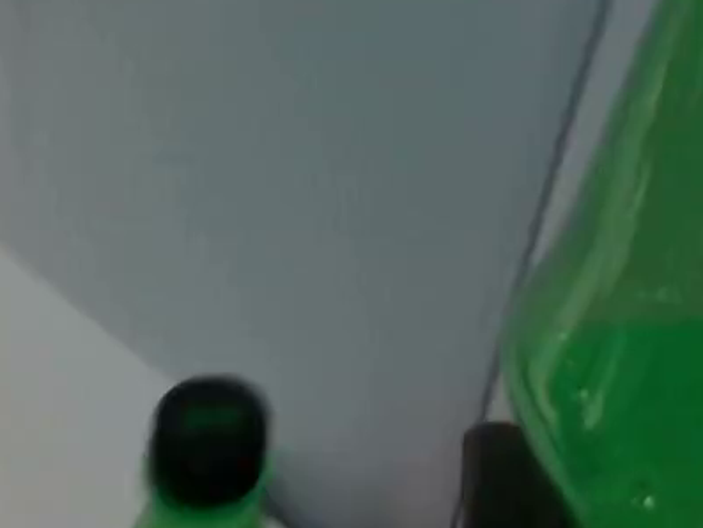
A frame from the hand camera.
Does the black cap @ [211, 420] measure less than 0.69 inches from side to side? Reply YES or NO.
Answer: NO.
